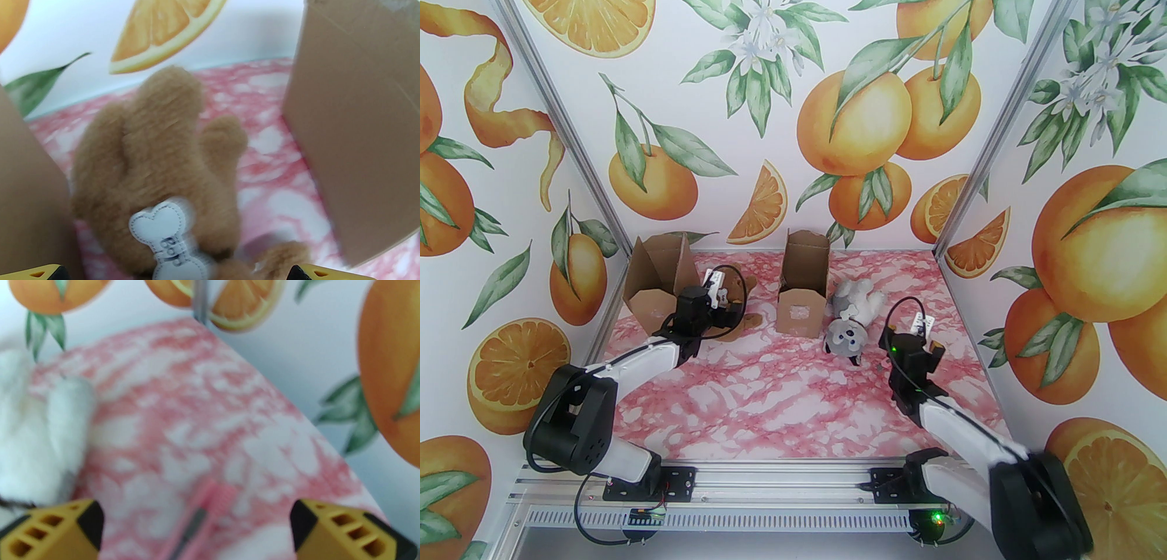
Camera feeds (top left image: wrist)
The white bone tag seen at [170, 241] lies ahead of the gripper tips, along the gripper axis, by 36 mm.
